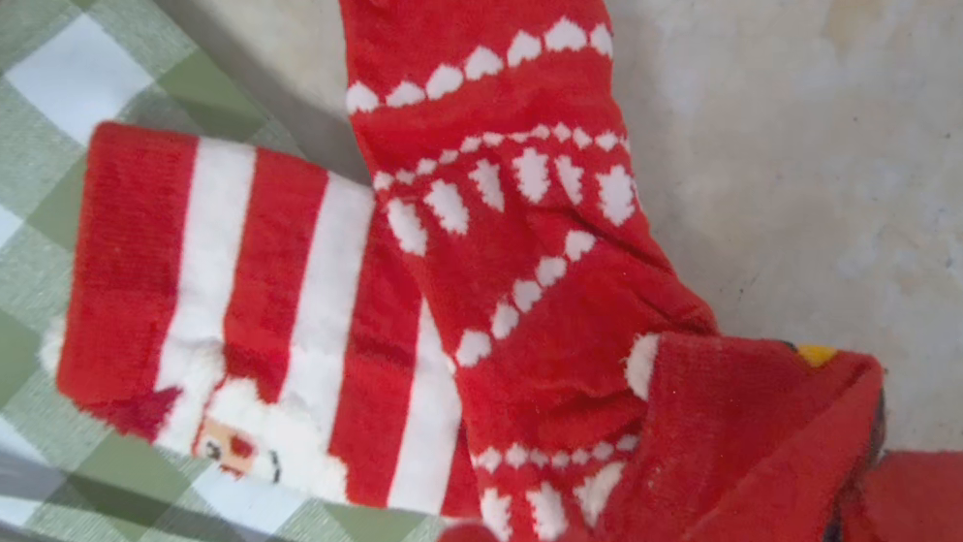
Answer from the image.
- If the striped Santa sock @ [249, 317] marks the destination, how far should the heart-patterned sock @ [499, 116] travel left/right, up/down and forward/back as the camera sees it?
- Left: 2.4 in, down: 1.8 in, back: 0.2 in.
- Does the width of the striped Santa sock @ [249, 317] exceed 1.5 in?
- Yes.
